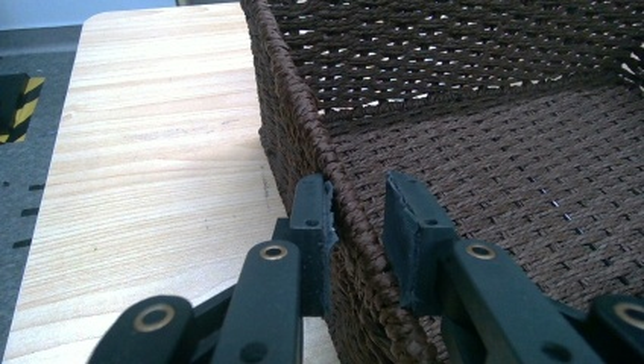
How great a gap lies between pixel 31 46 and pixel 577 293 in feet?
5.97

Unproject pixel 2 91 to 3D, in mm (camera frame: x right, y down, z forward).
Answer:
(-1127, -319, 1155)

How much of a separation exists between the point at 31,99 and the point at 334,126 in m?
1.40

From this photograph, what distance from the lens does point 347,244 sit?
0.09 meters

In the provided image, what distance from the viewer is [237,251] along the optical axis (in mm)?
211

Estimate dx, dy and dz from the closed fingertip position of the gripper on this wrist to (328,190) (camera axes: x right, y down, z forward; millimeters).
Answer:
(-8, -5, -21)

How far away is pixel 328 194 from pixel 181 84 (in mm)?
269

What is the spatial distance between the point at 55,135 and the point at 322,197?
4.338 ft

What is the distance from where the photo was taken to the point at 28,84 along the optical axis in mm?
1201

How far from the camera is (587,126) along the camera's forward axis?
0.910ft

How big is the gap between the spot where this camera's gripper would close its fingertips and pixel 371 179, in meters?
0.12

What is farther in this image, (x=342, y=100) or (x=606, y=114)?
(x=606, y=114)

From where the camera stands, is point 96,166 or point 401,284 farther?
point 96,166

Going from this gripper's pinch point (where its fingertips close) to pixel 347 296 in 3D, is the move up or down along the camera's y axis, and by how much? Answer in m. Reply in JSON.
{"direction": "down", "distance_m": 0.030}

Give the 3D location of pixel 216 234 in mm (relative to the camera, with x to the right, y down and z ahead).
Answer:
(-70, 34, 217)

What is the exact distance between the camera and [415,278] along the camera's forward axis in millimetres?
76

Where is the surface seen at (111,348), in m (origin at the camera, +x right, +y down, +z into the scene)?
(-0.034, 0.026, 0.052)

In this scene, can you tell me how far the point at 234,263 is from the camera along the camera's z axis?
0.677 ft

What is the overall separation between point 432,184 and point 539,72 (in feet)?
0.55

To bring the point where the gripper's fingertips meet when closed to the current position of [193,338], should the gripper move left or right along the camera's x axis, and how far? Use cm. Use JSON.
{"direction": "left", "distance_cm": 3.3}

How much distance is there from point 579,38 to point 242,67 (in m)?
0.30

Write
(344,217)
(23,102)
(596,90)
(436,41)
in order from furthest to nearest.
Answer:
(23,102), (596,90), (436,41), (344,217)

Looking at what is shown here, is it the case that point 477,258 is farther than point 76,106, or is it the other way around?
point 76,106

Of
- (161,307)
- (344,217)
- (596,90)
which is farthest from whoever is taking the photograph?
(596,90)

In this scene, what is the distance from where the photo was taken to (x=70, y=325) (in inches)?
7.08

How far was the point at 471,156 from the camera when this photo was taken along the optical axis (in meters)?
0.25

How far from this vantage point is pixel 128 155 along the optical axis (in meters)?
0.25
